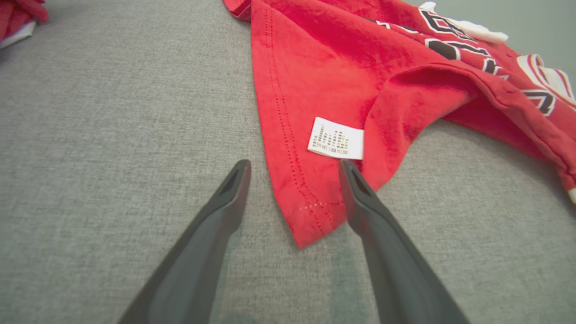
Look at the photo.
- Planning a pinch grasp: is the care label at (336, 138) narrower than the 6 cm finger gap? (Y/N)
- Y
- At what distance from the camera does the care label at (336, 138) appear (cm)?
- 13.0 cm
